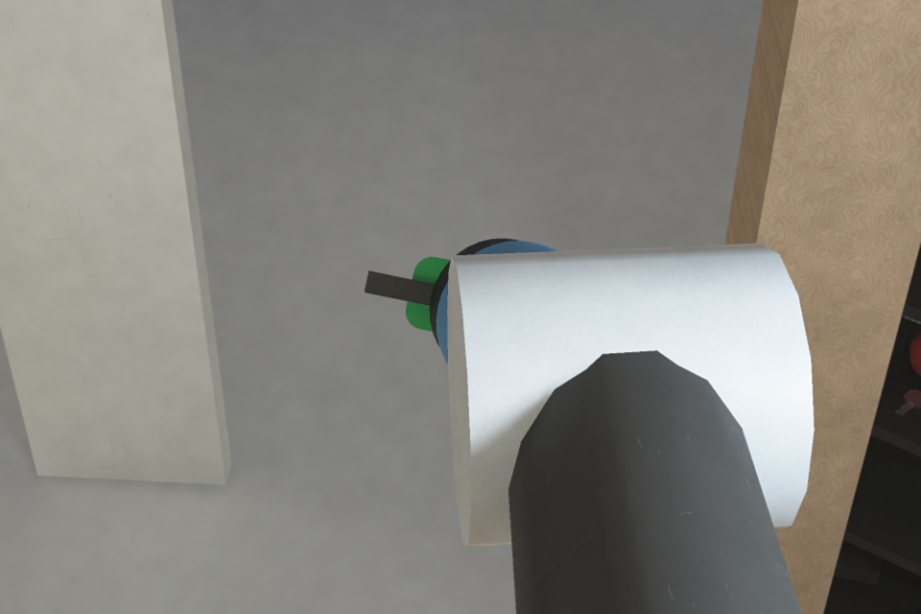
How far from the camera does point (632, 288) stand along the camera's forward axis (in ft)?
1.285

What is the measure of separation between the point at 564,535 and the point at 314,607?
151.3 centimetres

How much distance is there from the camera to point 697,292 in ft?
1.281

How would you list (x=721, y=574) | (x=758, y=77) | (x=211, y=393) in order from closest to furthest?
(x=721, y=574) < (x=758, y=77) < (x=211, y=393)

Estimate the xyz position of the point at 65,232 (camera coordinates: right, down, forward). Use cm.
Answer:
(-49.2, -9.3, 169.9)

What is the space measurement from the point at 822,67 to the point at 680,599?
753mm

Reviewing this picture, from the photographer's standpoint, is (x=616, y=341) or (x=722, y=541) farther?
(x=616, y=341)

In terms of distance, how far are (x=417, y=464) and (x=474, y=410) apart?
1.637 metres

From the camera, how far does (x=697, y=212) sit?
2533 mm

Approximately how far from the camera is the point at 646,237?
2467 millimetres

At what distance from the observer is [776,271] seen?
1.307 ft

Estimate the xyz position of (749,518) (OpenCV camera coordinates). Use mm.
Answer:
(70, 51, 328)

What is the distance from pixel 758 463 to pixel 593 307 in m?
0.064

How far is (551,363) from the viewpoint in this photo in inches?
14.84

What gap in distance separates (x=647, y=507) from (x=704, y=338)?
7.7 centimetres

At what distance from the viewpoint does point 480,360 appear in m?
0.376

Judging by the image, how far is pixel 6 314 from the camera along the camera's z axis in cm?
178.5

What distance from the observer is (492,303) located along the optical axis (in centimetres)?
38.5

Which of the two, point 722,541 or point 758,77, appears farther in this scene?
point 758,77

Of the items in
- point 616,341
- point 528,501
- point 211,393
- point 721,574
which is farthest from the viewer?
point 211,393

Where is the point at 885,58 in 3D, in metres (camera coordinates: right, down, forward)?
(0.303, -0.177, 0.970)

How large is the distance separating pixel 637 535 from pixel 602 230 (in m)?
2.190

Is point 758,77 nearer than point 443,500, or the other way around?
point 758,77
